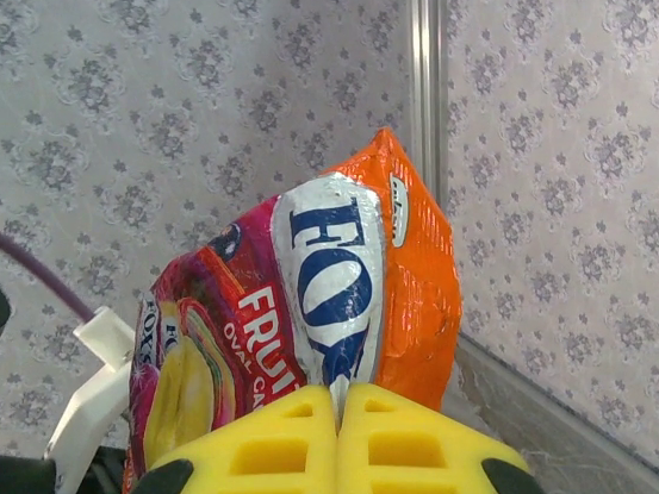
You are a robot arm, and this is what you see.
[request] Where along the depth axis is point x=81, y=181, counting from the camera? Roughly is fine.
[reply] 47 centimetres
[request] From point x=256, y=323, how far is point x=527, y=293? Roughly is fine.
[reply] 60 centimetres
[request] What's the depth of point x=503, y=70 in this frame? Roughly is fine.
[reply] 55 centimetres
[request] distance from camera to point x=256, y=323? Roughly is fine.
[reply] 12 centimetres
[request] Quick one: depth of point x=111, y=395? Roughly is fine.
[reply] 21 centimetres
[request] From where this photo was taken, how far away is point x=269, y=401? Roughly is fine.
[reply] 12 centimetres
